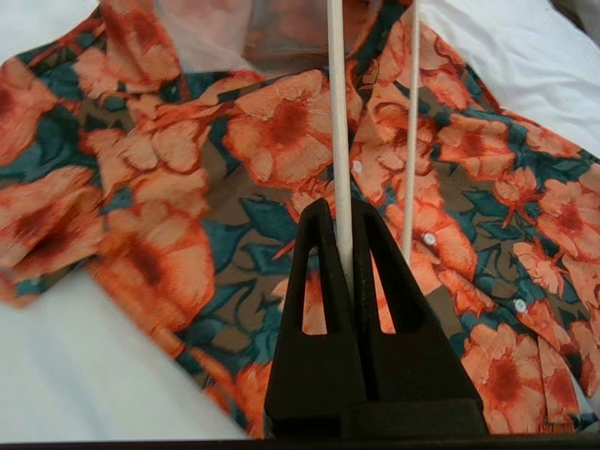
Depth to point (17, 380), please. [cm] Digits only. 27.3
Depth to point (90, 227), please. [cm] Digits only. 32.1
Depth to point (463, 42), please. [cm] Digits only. 53.4
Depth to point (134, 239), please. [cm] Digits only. 32.7
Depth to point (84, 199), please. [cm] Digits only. 33.1
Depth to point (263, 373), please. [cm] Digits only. 31.2
